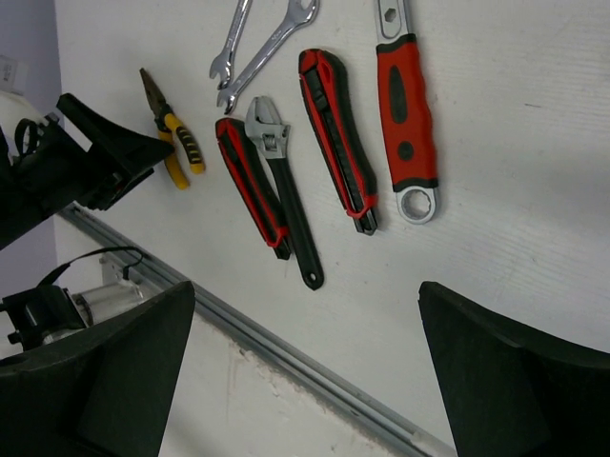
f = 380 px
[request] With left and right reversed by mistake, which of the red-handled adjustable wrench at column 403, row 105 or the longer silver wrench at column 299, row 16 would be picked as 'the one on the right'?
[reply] The longer silver wrench
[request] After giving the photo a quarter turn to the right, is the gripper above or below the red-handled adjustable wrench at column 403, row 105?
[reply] Above
